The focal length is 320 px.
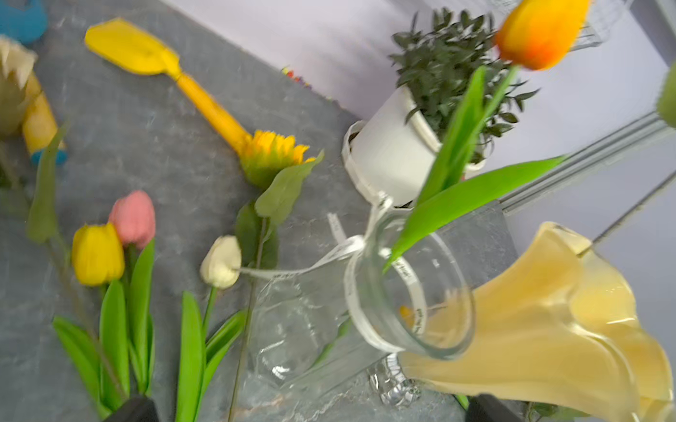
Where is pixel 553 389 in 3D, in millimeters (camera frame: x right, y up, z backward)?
(152, -121, -244)

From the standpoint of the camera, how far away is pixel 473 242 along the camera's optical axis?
0.679m

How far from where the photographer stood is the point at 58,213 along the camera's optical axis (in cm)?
24.6

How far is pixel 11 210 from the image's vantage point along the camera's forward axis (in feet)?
0.735

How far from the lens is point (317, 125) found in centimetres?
52.6

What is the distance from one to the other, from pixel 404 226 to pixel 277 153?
185mm

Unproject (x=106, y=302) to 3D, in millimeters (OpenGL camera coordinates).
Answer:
(-170, -63, -218)

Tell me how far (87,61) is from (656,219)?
0.938m

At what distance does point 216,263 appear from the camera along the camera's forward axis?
0.282 meters

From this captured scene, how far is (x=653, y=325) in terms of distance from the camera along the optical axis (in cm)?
62.3

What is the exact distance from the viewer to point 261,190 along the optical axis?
0.393 m

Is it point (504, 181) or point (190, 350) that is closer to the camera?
point (504, 181)

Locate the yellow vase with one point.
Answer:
(539, 319)

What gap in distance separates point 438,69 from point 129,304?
389 mm

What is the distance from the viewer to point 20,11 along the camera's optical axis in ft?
0.923

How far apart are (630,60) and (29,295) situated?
0.878 m

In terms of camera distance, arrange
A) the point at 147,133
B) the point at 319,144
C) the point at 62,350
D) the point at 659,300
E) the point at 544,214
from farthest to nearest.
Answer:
1. the point at 544,214
2. the point at 659,300
3. the point at 319,144
4. the point at 147,133
5. the point at 62,350

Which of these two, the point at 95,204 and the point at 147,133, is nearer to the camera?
the point at 95,204
